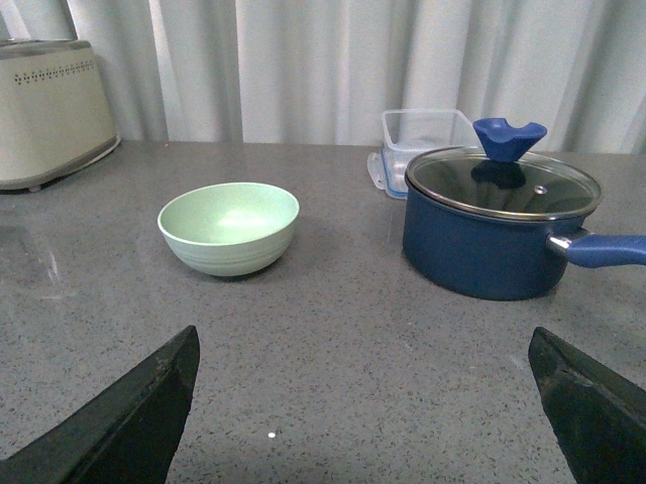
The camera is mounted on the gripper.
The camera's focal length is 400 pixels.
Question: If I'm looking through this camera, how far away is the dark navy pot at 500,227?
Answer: 31.8 cm

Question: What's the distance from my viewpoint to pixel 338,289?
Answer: 37.7 cm

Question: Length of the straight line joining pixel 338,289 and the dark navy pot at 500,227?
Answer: 15.0 cm

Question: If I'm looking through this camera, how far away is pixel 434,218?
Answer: 35.1 cm

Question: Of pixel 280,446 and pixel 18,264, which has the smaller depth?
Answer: pixel 280,446

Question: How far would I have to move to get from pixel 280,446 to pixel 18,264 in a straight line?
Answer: 35.3 cm

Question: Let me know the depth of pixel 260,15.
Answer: 66.0 cm

